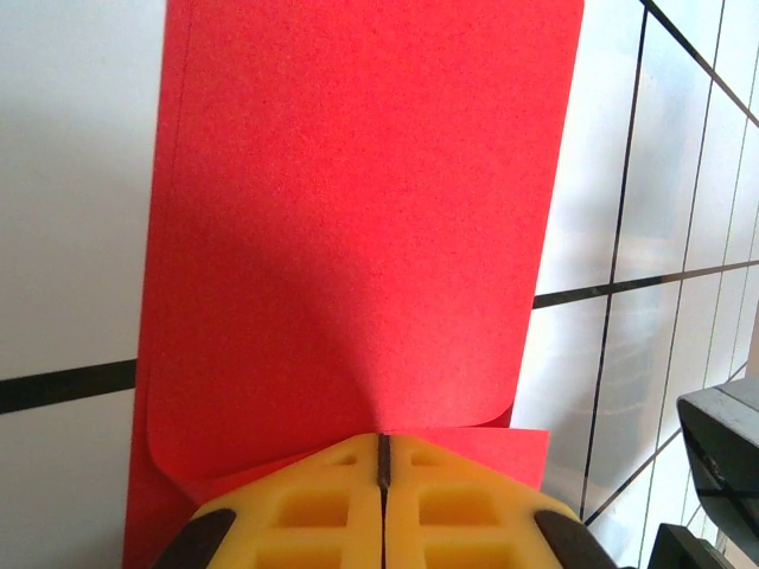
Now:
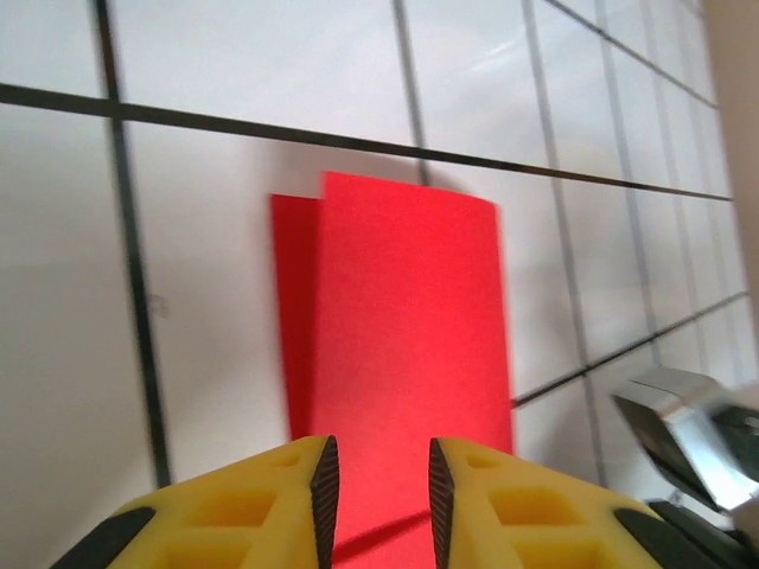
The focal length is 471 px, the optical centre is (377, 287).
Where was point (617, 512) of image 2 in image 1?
on the gripper
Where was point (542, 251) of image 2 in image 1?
[605, 111]
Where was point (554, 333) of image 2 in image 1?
[591, 230]
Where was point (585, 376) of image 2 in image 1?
[610, 296]
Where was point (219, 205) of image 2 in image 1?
out of view
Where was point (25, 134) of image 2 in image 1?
out of view
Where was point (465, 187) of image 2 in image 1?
out of view
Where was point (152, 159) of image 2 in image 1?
out of view
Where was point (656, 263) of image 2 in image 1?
[708, 190]
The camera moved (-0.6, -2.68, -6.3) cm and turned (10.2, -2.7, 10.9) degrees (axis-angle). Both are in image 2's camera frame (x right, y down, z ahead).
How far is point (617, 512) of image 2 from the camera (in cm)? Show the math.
Match in image 1: it moves with the camera, so can't triangulate
Depth ~ 6.2 cm
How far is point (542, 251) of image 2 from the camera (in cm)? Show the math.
Match in image 1: (605, 111)
Lens distortion: small
Corrected for the turn = (605, 111) rotated by (-10.2, 2.7, -10.9) degrees = (590, 159)
Disparity in y = 159 - 251 = -92 px
Pixels from centre = 159 - 287 = -128 px
Depth = (focal length * move down - pixels from centre * move ahead) / disparity = (471 * (-2.68) - (-128) * (-6.3)) / (-92) = (-1262.28 - 806.4) / (-92) = -2068.68 / (-92) = 22.5 cm
